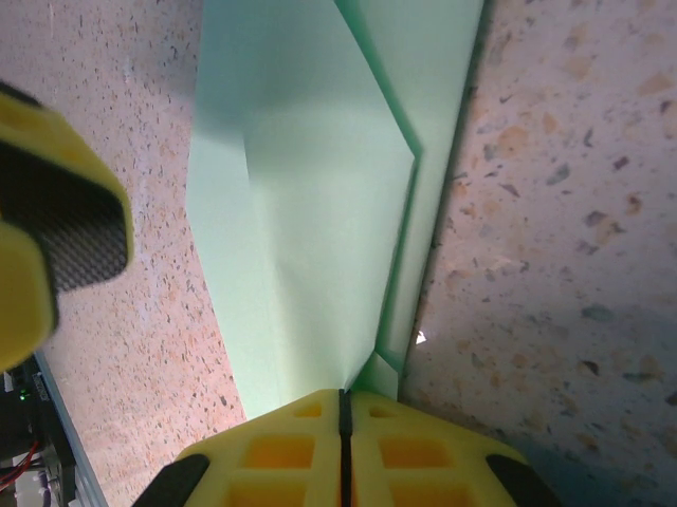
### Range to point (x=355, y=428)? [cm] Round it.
7 cm.

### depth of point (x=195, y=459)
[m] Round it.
0.06 m.

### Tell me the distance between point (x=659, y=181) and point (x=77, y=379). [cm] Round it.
36 cm.

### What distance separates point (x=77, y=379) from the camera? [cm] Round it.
30 cm.

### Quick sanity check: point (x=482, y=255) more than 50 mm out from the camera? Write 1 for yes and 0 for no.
1

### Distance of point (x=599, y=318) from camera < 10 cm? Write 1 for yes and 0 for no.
1

